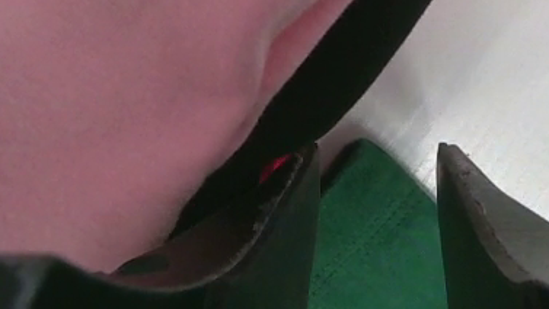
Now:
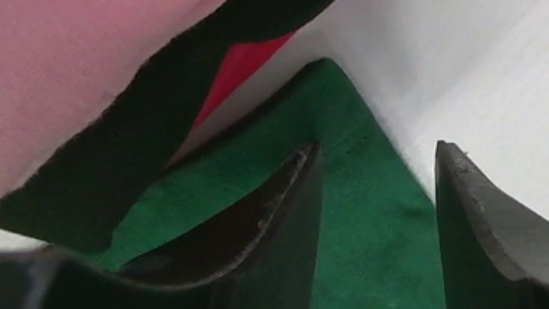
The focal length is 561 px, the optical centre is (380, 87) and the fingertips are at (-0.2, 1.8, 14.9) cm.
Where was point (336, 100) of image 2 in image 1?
[379, 178]
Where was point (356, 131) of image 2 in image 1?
[402, 203]
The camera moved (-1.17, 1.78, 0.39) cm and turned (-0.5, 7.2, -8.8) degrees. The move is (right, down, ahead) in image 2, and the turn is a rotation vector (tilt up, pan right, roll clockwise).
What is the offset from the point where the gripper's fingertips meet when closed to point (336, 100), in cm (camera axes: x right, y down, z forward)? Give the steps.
Match in image 1: (379, 178)
Lens distortion: small
With the camera's turn undone = (379, 178) rotated by (0.5, -7.2, 8.8) degrees = (295, 167)
Shift in y = 167 - 100 = 67 px
Pixels from centre = 167 - 87 = 80 px
Depth = (focal length × move down - pixels from centre × move ahead) / shift = (561 × 1.78 - 80 × 0.39) / 67 = (998.58 - 31.2) / 67 = 967.38 / 67 = 14.4 cm
Right of the camera = (x - centre x) × depth / focal length = (336 - 380) × 14.4 / 561 = -1.1 cm
Down from the camera = (y - centre y) × depth / focal length = (100 - 87) × 14.4 / 561 = 0.3 cm
Offset = (right, down, depth) - fingertips = (-1.1, 0.3, 14.4) - (-0.2, 1.8, 14.9) = (-0.9, -1.5, -0.5) cm
Between the fingers? maybe
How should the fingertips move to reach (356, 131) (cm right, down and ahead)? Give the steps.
Match in image 1: (402, 203)
Lens distortion: small
With the camera's turn undone = (402, 203) rotated by (0.5, -7.2, 8.8) degrees = (314, 195)
Shift in y = 195 - 131 = 64 px
Pixels from centre = 195 - 87 = 108 px
Depth = (focal length × move down - pixels from centre × move ahead) / shift = (561 × 1.78 - 108 × 0.39) / 64 = (998.58 - 42.12) / 64 = 956.46 / 64 = 14.9 cm
Right of the camera = (x - centre x) × depth / focal length = (356 - 380) × 14.9 / 561 = -0.6 cm
Down from the camera = (y - centre y) × depth / focal length = (131 - 87) × 14.9 / 561 = 1.2 cm
Offset = (right, down, depth) - fingertips = (-0.6, 1.2, 14.9) - (-0.2, 1.8, 14.9) = (-0.4, -0.6, 0.0) cm
Between the fingers? yes
